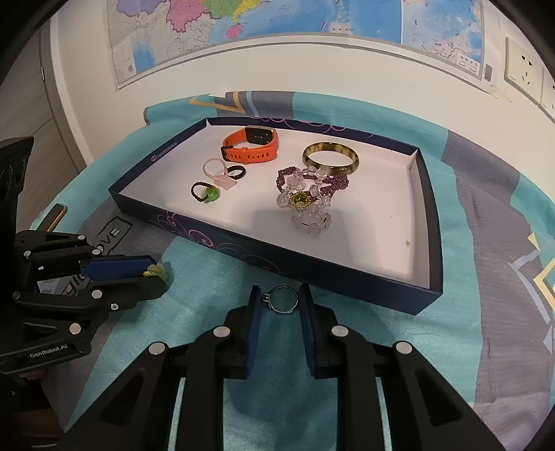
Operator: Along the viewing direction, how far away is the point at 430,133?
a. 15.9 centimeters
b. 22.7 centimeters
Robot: b
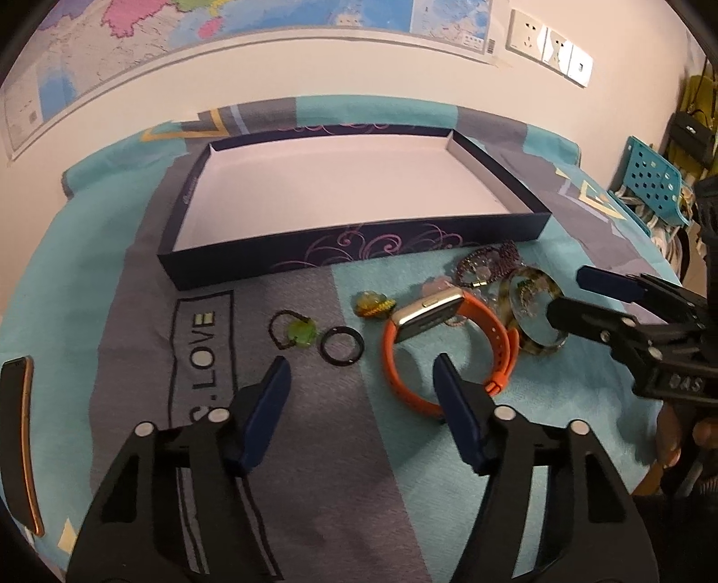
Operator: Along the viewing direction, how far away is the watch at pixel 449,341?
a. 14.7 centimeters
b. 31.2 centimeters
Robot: a
